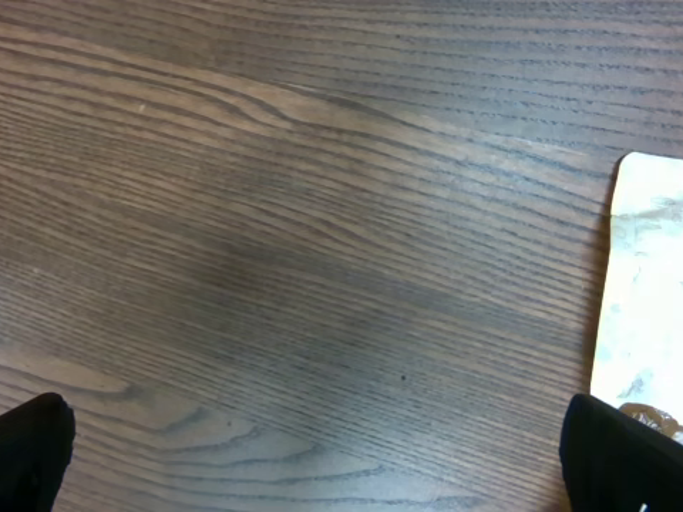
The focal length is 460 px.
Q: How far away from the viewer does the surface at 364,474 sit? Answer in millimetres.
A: 229 mm.
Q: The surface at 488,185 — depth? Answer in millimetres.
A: 206 mm.
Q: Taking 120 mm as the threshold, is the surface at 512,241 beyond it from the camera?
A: Yes.
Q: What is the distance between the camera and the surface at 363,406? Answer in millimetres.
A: 225 mm.
